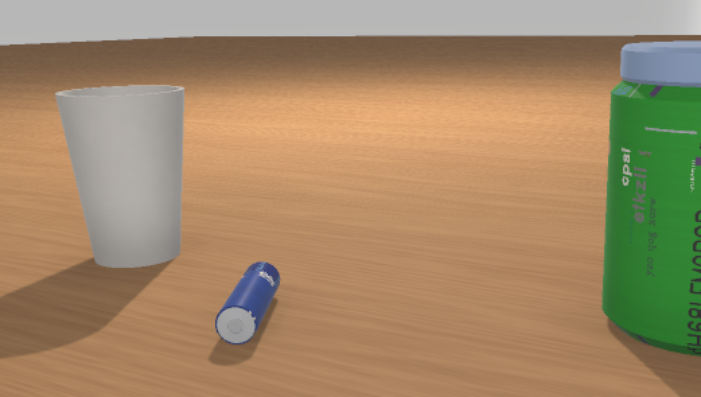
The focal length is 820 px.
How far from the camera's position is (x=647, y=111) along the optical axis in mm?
318

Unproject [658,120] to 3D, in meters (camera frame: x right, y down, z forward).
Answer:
(0.121, -0.031, 0.314)

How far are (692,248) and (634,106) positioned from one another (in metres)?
0.06

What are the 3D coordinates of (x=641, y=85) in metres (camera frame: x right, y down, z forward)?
(0.118, -0.046, 0.326)

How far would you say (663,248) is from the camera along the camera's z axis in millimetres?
321

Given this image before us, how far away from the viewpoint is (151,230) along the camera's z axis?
480mm

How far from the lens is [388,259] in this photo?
1.573ft

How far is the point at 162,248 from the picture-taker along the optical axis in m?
0.49

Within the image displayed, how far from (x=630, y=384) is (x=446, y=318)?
100mm

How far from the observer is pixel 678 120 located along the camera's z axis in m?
0.31

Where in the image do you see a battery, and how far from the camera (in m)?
(248, 303), 0.363 m

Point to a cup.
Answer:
(128,170)

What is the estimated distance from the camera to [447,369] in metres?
0.33

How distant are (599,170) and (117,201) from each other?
43.7 cm

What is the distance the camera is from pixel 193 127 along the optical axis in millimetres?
1098
